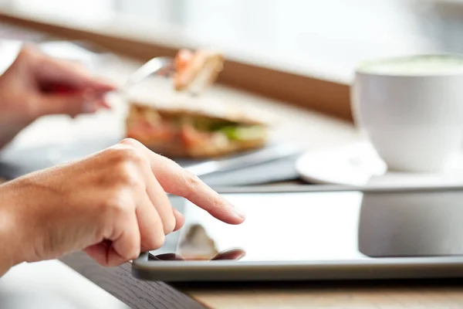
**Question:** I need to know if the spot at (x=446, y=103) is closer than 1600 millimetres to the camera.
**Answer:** yes

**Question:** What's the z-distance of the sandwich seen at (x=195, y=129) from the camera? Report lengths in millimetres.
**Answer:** Approximately 1206 millimetres.

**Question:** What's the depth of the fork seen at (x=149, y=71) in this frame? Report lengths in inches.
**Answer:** 50.4 inches.

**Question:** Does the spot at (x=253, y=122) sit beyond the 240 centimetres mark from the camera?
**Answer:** no

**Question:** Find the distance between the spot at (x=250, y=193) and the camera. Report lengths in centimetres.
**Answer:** Roughly 97.4 centimetres.

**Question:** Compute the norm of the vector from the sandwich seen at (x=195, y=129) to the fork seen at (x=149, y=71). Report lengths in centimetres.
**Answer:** Around 10.9 centimetres.

